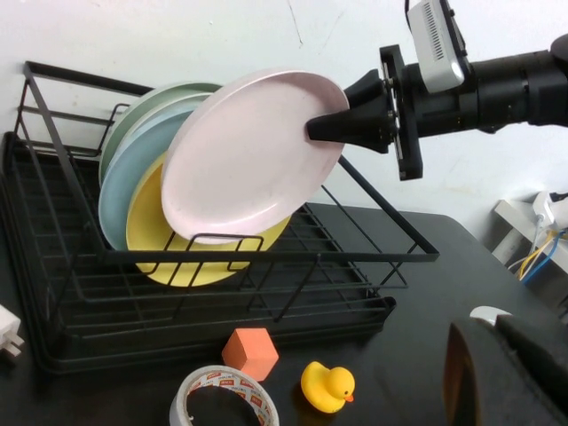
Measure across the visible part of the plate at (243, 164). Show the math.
Actual size ≈ 19.1 cm
Edge pixels: (175, 230), (326, 79)
Size in pixels = √((326 - 175)² + (230 - 79)²) = 214 px
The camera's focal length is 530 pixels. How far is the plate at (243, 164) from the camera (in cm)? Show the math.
Distance from the camera = focal length · actual size / size in pixels = 530 · 19.1 / 214 = 47.3 cm
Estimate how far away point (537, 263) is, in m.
1.26
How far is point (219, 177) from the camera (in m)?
0.50
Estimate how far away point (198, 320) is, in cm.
57.6
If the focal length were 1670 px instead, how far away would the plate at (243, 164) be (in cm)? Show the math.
Distance from the camera = focal length · actual size / size in pixels = 1670 · 19.1 / 214 = 149.1 cm
